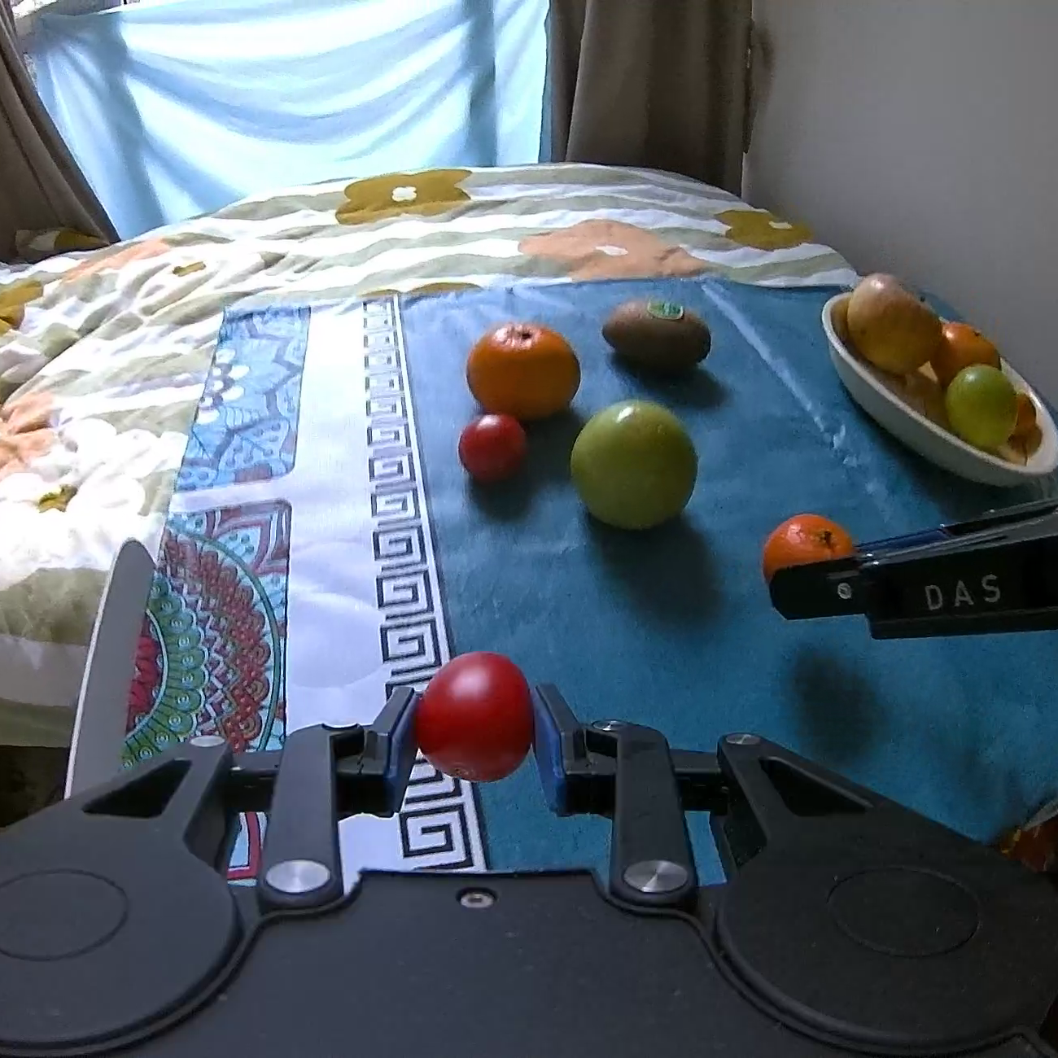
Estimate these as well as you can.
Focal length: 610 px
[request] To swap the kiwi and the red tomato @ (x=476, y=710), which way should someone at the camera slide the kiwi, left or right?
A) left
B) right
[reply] A
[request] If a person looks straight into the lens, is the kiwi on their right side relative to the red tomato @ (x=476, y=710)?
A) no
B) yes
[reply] A
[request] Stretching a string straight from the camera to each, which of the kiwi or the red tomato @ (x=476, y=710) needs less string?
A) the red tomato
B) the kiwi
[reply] A
